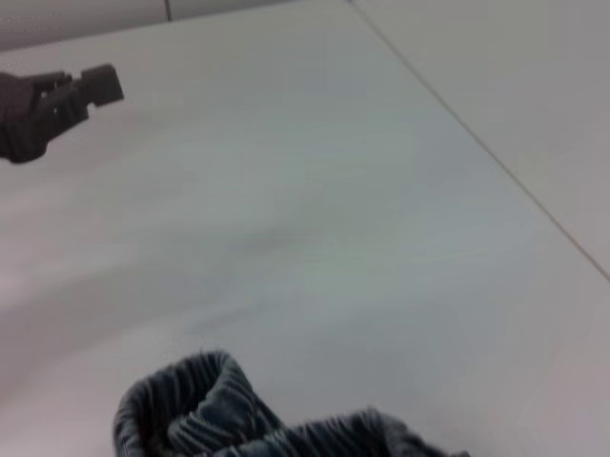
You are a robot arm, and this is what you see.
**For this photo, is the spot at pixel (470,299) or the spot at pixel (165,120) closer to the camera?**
spot at pixel (470,299)

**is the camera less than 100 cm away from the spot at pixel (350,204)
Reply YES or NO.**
YES

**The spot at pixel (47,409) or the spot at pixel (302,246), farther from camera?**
spot at pixel (302,246)

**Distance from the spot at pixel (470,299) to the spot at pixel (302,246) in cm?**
11.7

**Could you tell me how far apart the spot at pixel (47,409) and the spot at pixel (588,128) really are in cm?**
45.2

